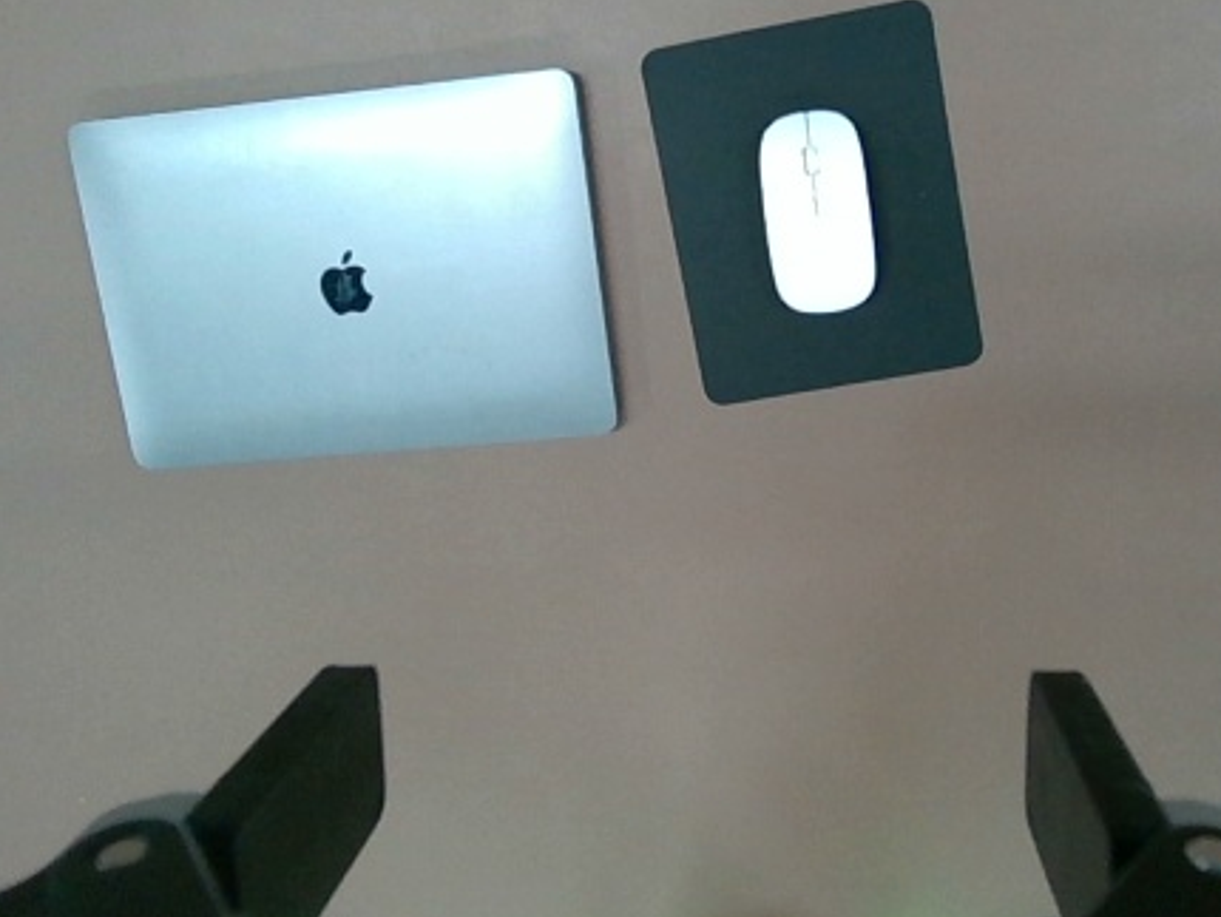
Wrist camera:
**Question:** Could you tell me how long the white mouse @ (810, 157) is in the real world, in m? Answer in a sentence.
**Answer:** I'd say 0.112 m.

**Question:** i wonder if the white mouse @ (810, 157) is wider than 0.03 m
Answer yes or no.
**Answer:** yes

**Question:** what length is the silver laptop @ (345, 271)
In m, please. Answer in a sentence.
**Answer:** I'd guess 0.303 m.

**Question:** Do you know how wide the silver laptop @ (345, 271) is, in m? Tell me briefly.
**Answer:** Maybe 0.209 m.

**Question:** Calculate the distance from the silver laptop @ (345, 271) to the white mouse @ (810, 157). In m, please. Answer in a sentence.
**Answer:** My estimate is 0.280 m.

